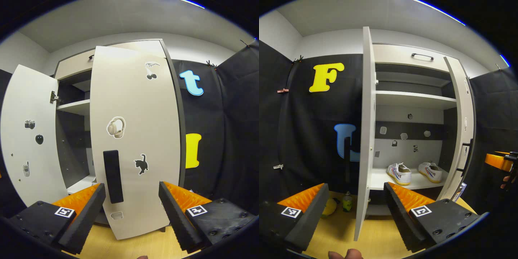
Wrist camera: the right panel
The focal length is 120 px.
> The small bottle at column 347, row 203 nearer to the lens than the spot at column 291, row 177?
1) No 2) Yes
2
> Does the spot at column 385, row 68 appear deeper in the image than the spot at column 416, row 123?
1) No 2) Yes
1
> Work out which of the spot at column 413, row 103 and the shoe cabinet at column 412, row 108 is closer to the camera.
1) the shoe cabinet at column 412, row 108 2) the spot at column 413, row 103
2
> what is distance between the small bottle at column 347, row 203 and the shoe cabinet at column 412, row 108
1) 322.4 centimeters 2) 78.1 centimeters 3) 201.0 centimeters 4) 125.3 centimeters
2
> Depth of the spot at column 351, row 131 from the viewer?
1) 51.3 centimeters 2) 81.1 centimeters 3) 32.4 centimeters
2
> Distance, the spot at column 413, row 103 to the spot at column 345, row 85?
1) 54.8 centimeters 2) 29.4 centimeters
1
> How far is the spot at column 351, row 131 from the spot at column 416, row 123?
1) 95.8 centimeters 2) 46.4 centimeters
2
> What's the camera depth reading for the spot at column 345, row 85?
1) 172.0 centimeters 2) 80.0 centimeters
2
